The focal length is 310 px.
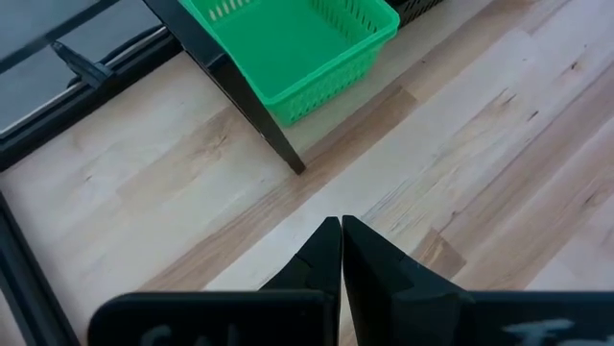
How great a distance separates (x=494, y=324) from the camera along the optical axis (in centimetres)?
3.6

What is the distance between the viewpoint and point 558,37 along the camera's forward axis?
0.336 meters

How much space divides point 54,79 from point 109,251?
207mm

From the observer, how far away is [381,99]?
1.047 ft

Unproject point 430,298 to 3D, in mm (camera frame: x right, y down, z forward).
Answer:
(17, 17, 42)

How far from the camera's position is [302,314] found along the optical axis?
0.036 meters

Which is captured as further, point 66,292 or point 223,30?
point 223,30

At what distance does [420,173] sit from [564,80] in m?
0.188

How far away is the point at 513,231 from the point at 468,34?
21.8 cm

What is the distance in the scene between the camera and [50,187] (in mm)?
304

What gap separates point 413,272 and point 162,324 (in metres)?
0.049

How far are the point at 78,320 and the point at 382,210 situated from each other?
28.0 cm

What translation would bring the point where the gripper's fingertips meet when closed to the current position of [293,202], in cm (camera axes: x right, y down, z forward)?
(-2.6, 0.5, 17.8)

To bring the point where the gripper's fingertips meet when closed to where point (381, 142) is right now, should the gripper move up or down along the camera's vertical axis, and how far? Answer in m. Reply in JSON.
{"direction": "up", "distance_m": 0.052}

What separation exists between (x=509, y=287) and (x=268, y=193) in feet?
0.728

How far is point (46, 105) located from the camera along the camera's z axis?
31.9cm

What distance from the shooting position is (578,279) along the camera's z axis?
0.255m

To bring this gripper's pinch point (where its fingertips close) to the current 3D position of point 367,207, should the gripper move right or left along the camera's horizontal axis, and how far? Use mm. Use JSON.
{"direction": "right", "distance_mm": 43}

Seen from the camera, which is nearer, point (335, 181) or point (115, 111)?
point (335, 181)

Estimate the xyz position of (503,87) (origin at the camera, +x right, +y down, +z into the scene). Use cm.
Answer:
(19.9, -9.1, 31.8)

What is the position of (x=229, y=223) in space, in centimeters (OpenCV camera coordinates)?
(-7.3, 4.3, 28.4)

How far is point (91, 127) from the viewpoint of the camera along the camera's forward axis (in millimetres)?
323

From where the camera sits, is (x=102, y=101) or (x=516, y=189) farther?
(x=102, y=101)

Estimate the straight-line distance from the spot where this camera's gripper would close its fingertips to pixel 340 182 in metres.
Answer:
0.184

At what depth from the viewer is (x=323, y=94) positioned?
0.253 metres
